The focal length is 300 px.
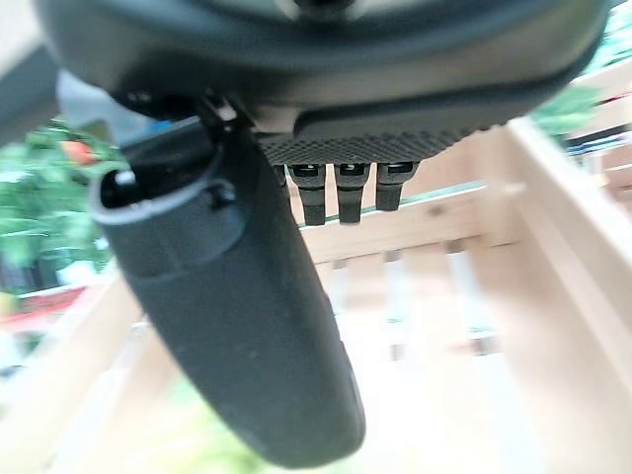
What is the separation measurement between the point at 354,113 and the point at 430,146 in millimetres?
28

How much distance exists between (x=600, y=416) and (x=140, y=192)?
253 mm

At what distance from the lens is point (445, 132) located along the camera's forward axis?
66mm

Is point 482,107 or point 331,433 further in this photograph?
point 331,433

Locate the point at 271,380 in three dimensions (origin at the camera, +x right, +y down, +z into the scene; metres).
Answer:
(-0.012, 0.036, 0.079)

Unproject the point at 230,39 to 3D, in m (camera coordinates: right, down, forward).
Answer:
(-0.012, -0.030, 0.044)

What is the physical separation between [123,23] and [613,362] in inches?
9.63

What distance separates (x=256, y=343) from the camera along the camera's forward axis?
0.073 m

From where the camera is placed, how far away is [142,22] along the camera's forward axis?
0.137 ft

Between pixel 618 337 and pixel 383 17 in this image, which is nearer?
pixel 383 17

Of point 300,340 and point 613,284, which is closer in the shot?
point 300,340

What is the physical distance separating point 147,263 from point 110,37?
3.8cm

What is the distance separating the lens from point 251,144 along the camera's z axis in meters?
0.062

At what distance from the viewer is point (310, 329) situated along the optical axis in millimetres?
79

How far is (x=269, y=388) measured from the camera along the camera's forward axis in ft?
0.263

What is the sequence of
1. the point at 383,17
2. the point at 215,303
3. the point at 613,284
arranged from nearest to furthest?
the point at 383,17
the point at 215,303
the point at 613,284

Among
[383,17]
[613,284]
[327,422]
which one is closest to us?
[383,17]

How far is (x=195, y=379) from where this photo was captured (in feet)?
0.248

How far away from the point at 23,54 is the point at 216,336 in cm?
12.5

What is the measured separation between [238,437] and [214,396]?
0.068ft

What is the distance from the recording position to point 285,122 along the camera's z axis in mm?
62

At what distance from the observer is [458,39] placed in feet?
0.146

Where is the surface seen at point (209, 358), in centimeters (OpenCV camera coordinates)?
(-2.6, 2.8, 7.3)
